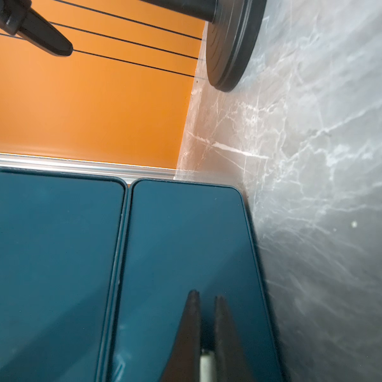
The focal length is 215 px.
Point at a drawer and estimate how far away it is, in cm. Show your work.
Location: (182, 248)
Edges: (122, 280), (261, 280)
Apparent span = 261 - 122 = 139 px
Physical span ≈ 7.1 cm
Distance from the camera = focal length × physical span / apparent span = 215 × 7.1 / 139 = 11.0 cm
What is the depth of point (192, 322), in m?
0.077
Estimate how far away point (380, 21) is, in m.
0.066
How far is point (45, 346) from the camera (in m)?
0.080
